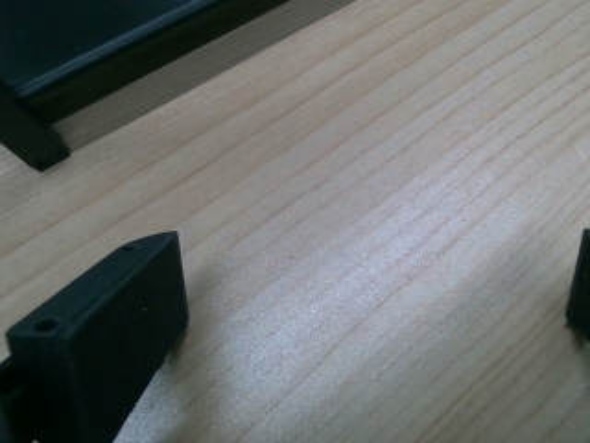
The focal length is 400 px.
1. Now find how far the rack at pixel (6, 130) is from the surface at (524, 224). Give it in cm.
17
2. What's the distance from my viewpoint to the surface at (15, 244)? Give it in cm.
14
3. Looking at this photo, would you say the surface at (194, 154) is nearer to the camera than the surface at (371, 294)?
no
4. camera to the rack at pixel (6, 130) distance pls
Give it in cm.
14
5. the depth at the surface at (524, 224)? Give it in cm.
13
